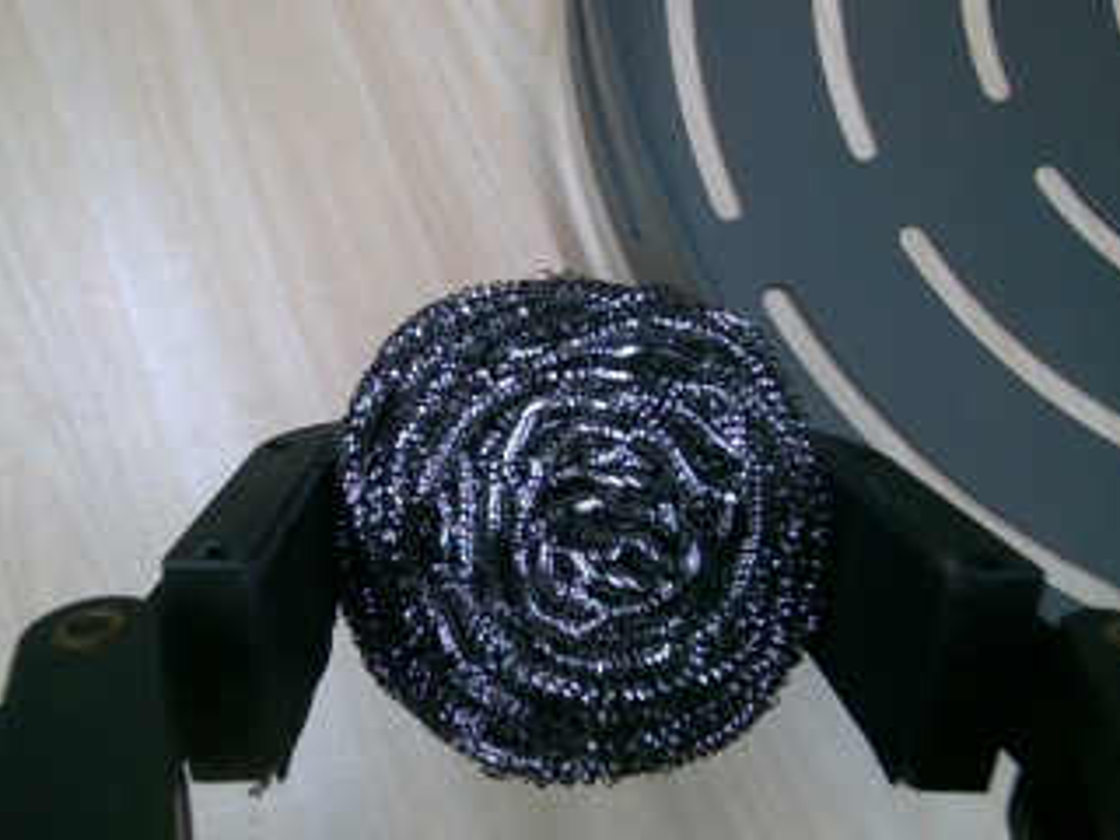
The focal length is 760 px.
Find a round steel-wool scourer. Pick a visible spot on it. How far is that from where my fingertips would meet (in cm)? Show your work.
Where the fingertips would meet: at (545, 463), depth: about 11.2 cm
Round steel-wool scourer: at (586, 498), depth: about 7.9 cm
Ahead = object depth - fingertip depth = 7.9 - 11.2 = -3.3 cm
Right of the fingertips: about 0.2 cm
Down from the fingertips: about 0.2 cm
Total distance = sqrt(ahead^2 + right^2 + down^2) = sqrt((-3.3)^2 + 0.2^2 + 0.2^2) = 3.3 cm
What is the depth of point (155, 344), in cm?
19.9
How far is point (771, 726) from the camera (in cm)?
18.7
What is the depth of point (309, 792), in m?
0.19
